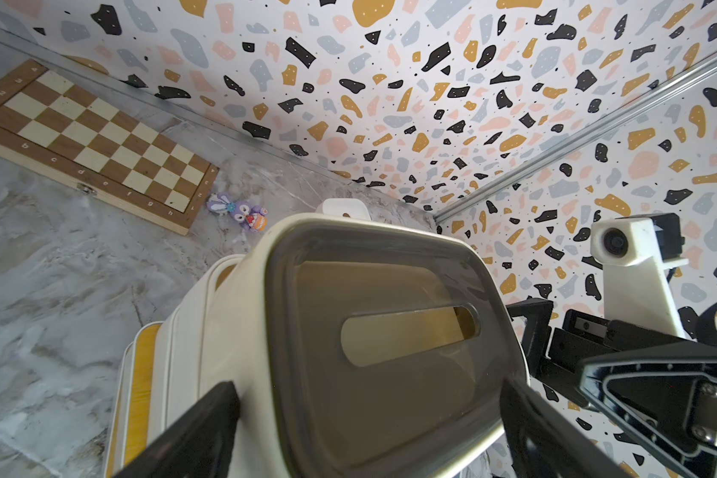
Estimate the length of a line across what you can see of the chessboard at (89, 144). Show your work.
Physical size ≈ 12.5 cm
Edge pixels: (72, 186), (108, 103)
Size in pixels = sqrt((108 - 72)^2 + (186 - 103)^2) = 90 px
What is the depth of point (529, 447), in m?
0.08
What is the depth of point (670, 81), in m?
0.63
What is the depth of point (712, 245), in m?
0.57
